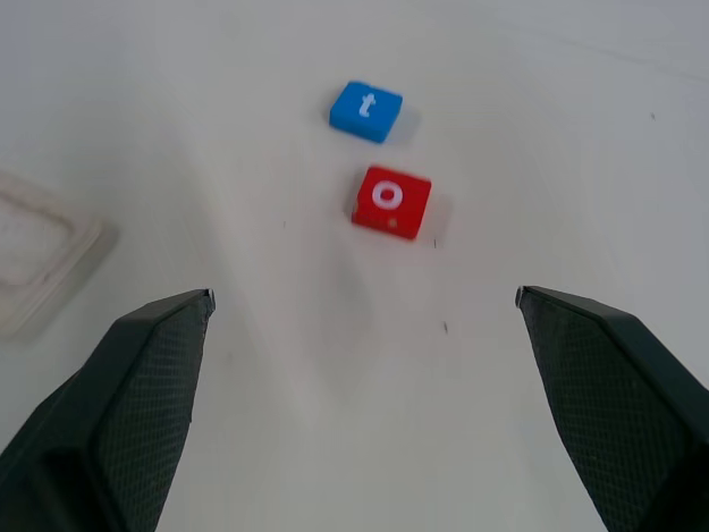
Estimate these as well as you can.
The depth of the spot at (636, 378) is 2.6 in.
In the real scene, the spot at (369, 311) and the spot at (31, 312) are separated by 5.4 in, point to point.
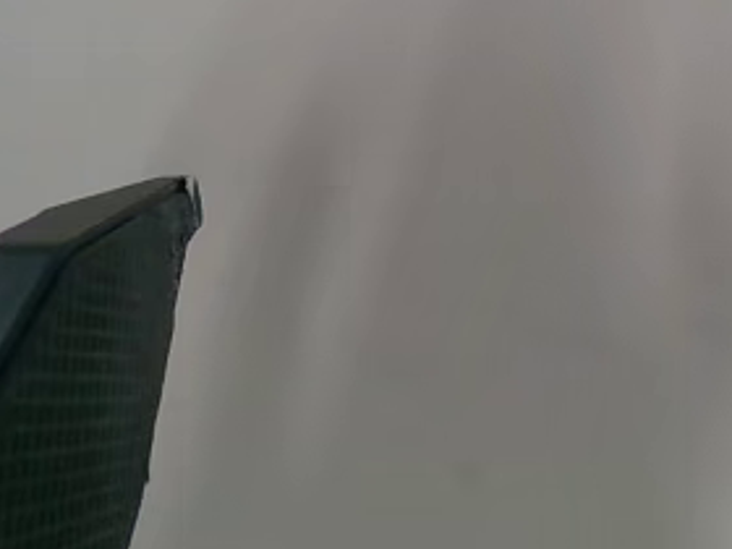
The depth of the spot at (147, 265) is 3.7 in.
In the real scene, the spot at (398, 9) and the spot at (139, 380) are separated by 6.5 in, point to point.
